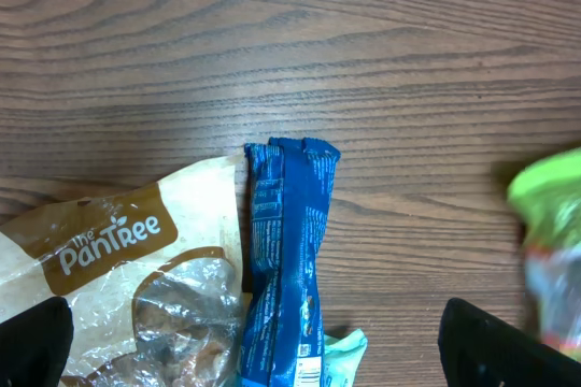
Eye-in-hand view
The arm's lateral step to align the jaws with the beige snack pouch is 62 mm left.
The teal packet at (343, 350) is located 169 mm from the end effector's fingertips.
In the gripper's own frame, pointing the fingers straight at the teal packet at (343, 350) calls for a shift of 63 mm right and 126 mm down.
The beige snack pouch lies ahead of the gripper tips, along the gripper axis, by 82 mm.
